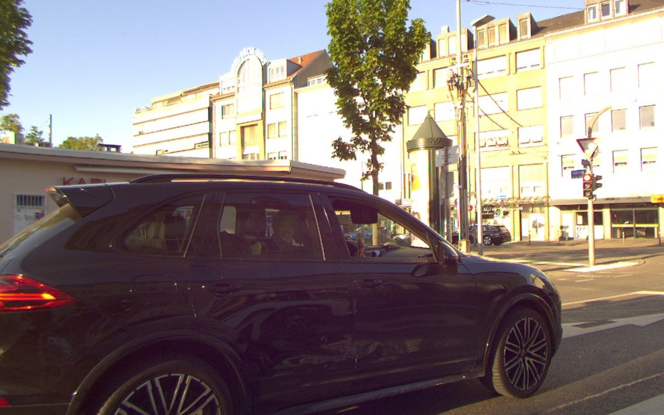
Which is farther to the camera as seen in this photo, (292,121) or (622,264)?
(292,121)

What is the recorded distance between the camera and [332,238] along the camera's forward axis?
434 centimetres

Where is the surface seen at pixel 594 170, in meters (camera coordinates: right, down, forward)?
(20.66, -2.83, 37.42)

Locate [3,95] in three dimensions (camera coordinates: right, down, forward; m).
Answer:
(-6.25, -2.04, 8.93)

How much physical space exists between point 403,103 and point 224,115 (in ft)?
168

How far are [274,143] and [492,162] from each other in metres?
25.1

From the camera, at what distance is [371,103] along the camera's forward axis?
38.7 feet

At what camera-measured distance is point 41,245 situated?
91.1 inches

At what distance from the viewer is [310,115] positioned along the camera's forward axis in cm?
5313

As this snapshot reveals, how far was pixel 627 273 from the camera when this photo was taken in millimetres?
13112

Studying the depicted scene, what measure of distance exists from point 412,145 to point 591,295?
9.27m

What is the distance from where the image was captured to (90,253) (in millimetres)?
2398

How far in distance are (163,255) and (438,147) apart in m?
12.5

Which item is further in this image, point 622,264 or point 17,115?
point 17,115

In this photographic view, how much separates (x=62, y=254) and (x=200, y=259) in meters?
0.69

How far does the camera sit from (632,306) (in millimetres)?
7841

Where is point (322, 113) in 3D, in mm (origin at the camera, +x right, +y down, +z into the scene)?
(-1108, -9985, 52181)

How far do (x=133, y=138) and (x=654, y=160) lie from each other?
65101 millimetres

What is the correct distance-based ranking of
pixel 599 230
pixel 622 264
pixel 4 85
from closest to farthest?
1. pixel 4 85
2. pixel 622 264
3. pixel 599 230

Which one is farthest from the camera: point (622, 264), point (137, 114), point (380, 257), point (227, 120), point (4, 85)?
point (137, 114)

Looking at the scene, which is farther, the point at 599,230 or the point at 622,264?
the point at 599,230

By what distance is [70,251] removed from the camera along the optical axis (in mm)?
2368

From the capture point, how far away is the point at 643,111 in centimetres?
3902
